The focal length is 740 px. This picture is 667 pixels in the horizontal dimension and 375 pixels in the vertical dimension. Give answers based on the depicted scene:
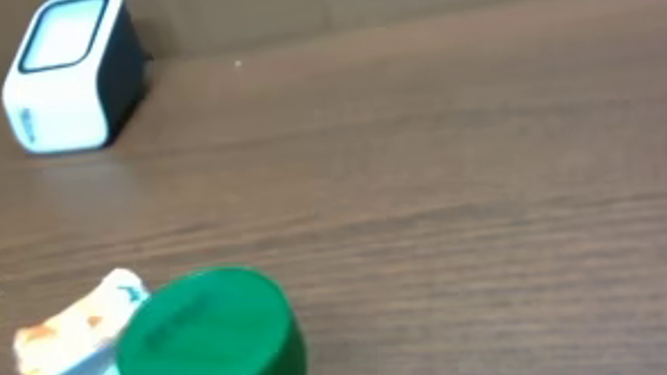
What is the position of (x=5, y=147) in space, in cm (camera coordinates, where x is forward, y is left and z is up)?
(61.1, 28.7, 3.5)

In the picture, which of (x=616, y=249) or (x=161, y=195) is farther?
(x=161, y=195)

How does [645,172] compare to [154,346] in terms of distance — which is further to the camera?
[645,172]

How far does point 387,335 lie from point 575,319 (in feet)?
0.27

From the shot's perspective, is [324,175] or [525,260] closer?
[525,260]

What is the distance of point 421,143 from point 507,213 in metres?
0.09

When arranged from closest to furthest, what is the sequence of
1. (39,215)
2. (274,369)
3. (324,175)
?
(274,369) → (324,175) → (39,215)

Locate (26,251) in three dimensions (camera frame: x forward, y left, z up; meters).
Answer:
(0.472, 0.208, -0.043)

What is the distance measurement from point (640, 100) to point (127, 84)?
1.239 ft

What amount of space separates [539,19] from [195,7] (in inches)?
11.43

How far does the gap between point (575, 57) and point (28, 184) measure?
406mm

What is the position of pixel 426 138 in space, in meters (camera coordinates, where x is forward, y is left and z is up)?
(0.473, -0.056, 0.030)

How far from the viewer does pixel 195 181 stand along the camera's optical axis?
49.3 cm

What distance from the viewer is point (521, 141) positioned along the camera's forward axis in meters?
0.45

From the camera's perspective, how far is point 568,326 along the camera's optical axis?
12.92 inches

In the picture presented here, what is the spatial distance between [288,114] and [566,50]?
19.3 cm

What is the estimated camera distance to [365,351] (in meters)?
0.34

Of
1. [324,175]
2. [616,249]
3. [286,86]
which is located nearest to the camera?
[616,249]

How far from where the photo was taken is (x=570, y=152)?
0.43 metres

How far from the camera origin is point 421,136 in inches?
18.77

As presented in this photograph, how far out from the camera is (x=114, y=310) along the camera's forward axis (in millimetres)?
352

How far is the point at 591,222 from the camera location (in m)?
0.38

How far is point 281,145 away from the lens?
1.660 feet
